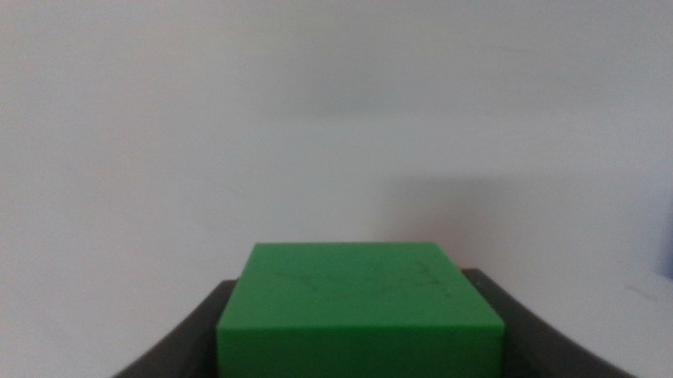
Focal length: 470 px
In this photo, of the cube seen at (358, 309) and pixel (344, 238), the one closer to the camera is the cube seen at (358, 309).
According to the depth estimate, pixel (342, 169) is 9 inches from the camera.
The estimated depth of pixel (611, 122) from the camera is 10 inches.
